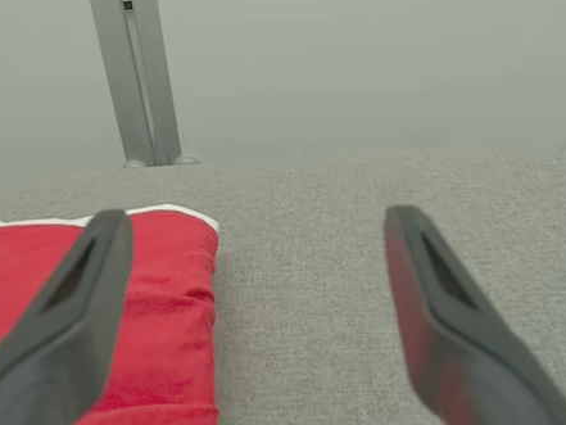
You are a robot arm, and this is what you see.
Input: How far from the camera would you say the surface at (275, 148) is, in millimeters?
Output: 818 mm
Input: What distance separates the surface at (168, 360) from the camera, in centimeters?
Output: 25.0 cm
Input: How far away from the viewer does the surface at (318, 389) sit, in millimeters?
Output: 280 mm
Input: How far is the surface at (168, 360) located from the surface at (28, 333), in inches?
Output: 6.9 in
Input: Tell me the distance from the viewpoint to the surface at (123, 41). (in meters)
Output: 0.752 m
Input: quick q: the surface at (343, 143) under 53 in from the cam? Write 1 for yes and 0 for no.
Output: 1
